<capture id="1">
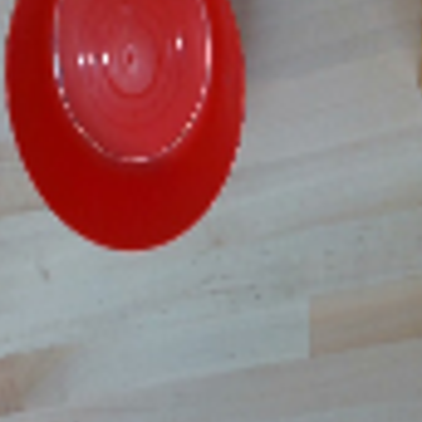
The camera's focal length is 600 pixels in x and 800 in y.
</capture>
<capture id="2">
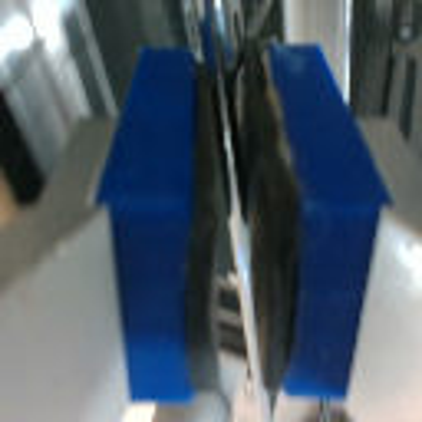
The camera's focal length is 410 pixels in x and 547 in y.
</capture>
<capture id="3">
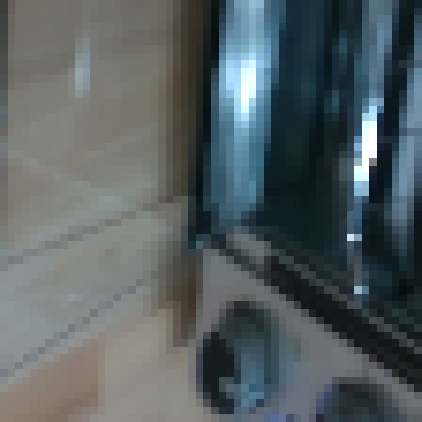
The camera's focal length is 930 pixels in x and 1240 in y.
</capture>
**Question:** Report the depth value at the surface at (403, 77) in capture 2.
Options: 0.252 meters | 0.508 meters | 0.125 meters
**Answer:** 0.252 meters

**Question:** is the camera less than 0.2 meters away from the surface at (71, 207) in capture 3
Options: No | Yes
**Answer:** No

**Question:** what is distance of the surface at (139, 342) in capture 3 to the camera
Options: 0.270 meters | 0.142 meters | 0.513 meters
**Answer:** 0.513 meters

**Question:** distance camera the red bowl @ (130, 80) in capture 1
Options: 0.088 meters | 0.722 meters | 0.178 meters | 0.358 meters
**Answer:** 0.358 meters

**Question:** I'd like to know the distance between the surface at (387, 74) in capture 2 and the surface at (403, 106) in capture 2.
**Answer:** 0.025 meters

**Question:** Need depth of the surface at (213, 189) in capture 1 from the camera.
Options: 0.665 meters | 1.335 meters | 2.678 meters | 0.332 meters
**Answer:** 0.332 meters

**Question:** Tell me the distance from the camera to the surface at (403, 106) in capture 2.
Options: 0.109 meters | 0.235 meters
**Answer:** 0.235 meters

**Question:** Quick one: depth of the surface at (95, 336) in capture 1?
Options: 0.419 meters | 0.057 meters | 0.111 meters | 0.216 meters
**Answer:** 0.419 meters

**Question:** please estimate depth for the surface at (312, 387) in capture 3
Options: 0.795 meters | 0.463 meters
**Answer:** 0.463 meters

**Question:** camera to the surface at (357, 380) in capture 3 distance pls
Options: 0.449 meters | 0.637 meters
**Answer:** 0.449 meters

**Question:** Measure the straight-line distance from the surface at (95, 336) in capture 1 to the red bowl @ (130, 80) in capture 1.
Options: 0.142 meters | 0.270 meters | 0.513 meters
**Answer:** 0.142 meters

